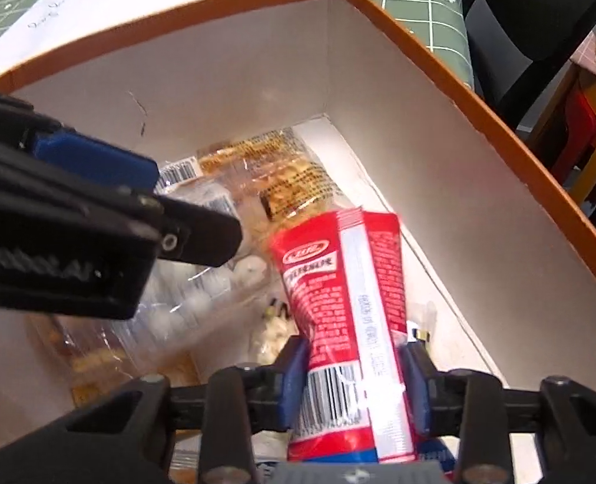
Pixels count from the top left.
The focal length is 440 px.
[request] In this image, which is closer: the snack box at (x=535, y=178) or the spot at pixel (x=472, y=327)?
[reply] Going with the snack box at (x=535, y=178).
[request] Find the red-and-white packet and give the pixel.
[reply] (x=353, y=296)
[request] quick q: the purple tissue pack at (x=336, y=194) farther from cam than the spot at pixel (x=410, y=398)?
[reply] I don't see any purple tissue pack in this image.
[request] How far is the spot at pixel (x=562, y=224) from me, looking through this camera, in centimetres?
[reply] The spot at pixel (x=562, y=224) sits about 12.9 cm away.
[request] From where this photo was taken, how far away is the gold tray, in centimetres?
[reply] I don't see a gold tray.
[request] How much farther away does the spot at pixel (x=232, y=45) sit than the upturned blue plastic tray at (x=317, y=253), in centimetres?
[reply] I can't answer that: there isn't an upturned blue plastic tray in the photo.
